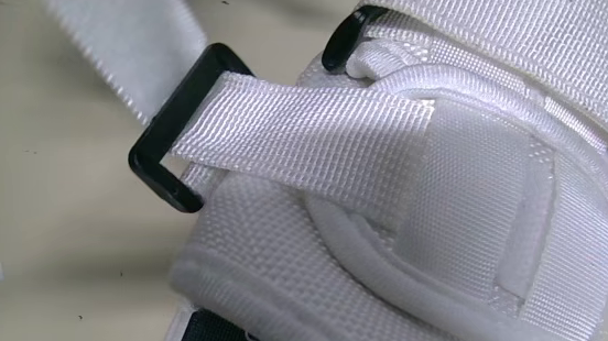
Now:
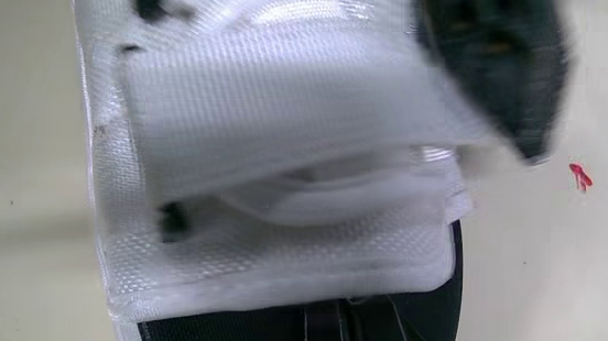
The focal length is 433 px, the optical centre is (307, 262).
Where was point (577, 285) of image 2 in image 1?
out of view
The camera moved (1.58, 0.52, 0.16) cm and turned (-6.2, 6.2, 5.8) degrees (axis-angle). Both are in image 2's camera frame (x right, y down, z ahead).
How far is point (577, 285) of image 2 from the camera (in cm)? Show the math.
In image 1: out of view, so can't triangulate
Depth by eye ≈ 17.0 cm
